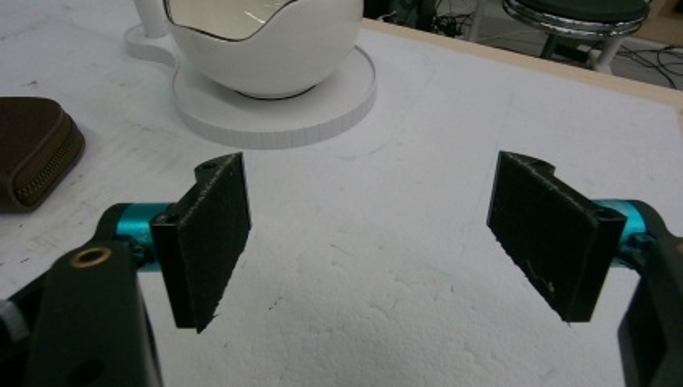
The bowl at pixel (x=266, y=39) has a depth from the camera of 20.0 centimeters.
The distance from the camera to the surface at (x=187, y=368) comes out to 14.6 centimeters.
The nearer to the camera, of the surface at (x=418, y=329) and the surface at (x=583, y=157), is the surface at (x=418, y=329).
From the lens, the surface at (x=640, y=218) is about 8.0 centimeters away.
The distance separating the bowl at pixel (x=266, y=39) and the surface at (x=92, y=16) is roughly 32.8 centimeters.
